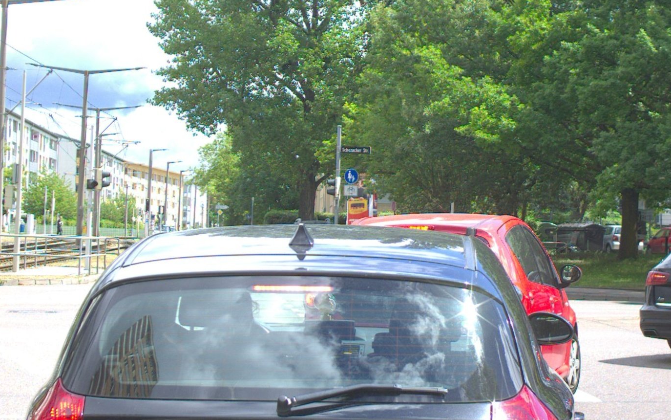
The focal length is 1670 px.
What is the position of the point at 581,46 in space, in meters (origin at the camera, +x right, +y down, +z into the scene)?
(6.37, -4.20, 43.47)

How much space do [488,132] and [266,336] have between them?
38.0 meters

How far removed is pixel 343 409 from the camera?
4158 mm

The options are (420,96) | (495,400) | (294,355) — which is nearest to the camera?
(495,400)

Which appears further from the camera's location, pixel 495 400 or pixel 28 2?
pixel 28 2

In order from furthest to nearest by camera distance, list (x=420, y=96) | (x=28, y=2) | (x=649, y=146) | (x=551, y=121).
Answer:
(x=28, y=2)
(x=420, y=96)
(x=551, y=121)
(x=649, y=146)

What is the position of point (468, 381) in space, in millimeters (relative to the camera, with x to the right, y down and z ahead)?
(378, 485, 4771)

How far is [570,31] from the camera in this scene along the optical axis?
45.7m

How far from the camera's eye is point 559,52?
45.5 meters

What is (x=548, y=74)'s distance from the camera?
4624cm

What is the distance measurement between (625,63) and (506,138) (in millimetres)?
4377

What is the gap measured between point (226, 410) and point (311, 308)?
16.1 inches

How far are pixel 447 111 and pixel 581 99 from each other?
412 centimetres

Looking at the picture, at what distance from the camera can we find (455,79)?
4494 cm

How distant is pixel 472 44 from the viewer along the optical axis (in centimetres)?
5208

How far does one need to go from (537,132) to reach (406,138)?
797 centimetres

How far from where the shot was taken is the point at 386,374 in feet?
16.2

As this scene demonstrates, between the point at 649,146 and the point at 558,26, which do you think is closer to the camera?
the point at 649,146

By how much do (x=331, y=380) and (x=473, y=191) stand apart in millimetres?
46480

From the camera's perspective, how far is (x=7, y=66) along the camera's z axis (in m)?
62.8

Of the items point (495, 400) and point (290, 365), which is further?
point (290, 365)

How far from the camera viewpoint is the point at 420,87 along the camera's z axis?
166 ft

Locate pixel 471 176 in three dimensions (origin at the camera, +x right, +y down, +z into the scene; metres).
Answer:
(4.15, -1.00, 51.02)
